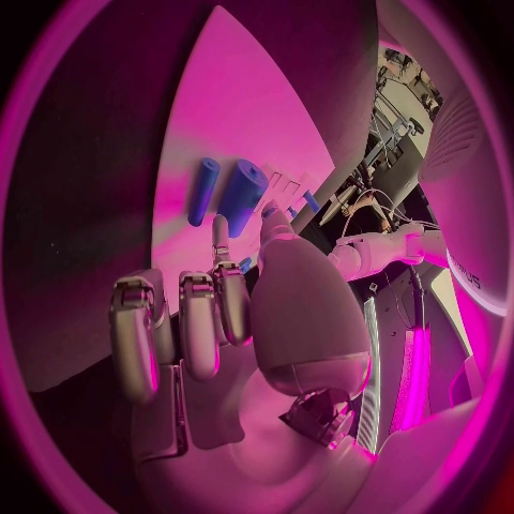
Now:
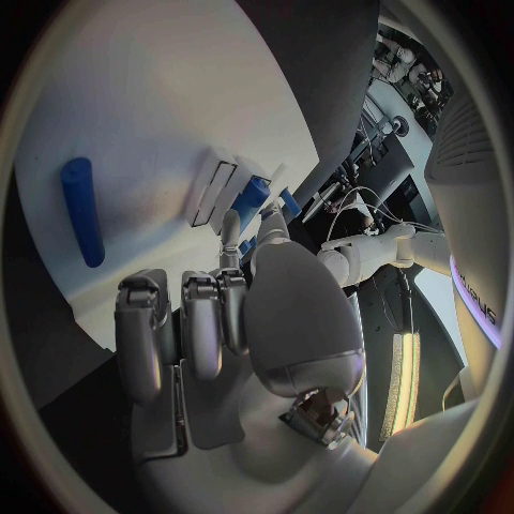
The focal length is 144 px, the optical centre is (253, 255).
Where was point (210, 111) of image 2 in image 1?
[270, 143]
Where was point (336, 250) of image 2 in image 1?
[350, 245]
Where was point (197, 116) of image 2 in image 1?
[263, 145]
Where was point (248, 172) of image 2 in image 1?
[287, 179]
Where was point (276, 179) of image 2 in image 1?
[301, 184]
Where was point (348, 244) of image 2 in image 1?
[360, 240]
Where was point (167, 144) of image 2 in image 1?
[246, 160]
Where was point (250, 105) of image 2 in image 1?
[290, 137]
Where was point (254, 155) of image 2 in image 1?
[288, 167]
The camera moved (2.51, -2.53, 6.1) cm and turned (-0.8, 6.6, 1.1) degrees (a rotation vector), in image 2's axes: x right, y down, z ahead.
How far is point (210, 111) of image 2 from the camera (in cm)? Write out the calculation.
In image 1: (270, 143)
Lens distortion: too large to triangulate
Estimated depth ≈ 6.5 cm
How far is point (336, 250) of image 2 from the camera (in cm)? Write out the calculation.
In image 1: (350, 245)
Lens distortion: too large to triangulate
Estimated depth ≈ 36.0 cm
